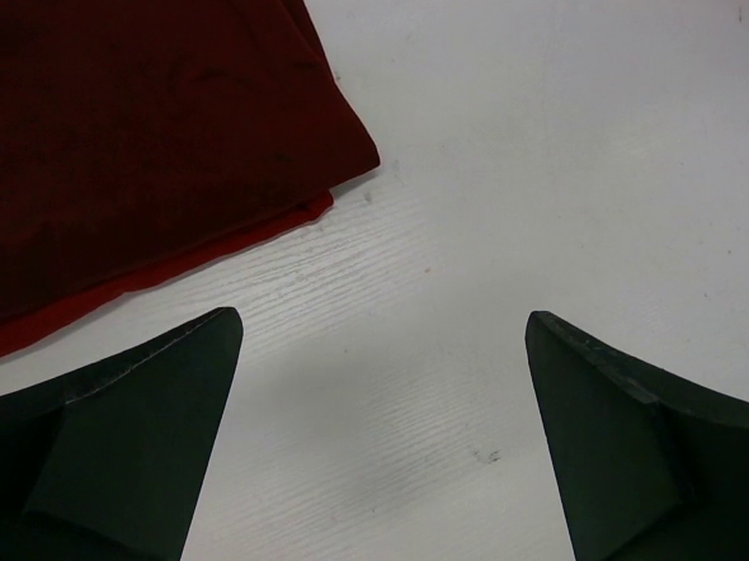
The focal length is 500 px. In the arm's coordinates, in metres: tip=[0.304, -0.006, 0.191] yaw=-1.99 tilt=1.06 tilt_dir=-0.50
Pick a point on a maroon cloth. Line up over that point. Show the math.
Maroon cloth: pixel (179, 126)
Going straight down, the gripper lands at: (352, 334)
Offset right in the image ≈ -0.101 m
Offset up in the image ≈ 0.111 m
Image right, in the arm's axes = (cos(yaw), sin(yaw)) = (cos(-1.99), sin(-1.99)) = (-0.407, -0.913)
Image up, in the arm's axes = (-sin(yaw), cos(yaw)) = (0.913, -0.407)
Move = offset right × image right + offset up × image up = -0.101 × (-0.407, -0.913) + 0.111 × (0.913, -0.407) = (0.142, 0.047) m
New position = tip + move = (0.304, -0.006) + (0.142, 0.047) = (0.446, 0.041) m
Length of the move = √(0.142² + 0.047²) = 0.150 m
Lined up already (within 0.02 m)? 0.150 ≥ 0.02, so no
